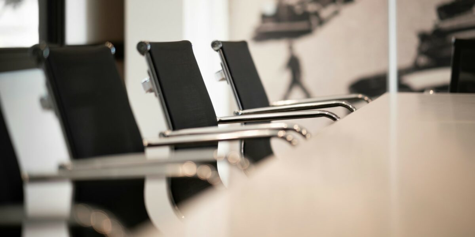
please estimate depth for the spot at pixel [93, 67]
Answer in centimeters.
193.7 cm.

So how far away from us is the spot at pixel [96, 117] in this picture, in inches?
73.9 in.

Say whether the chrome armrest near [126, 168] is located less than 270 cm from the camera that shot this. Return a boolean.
True

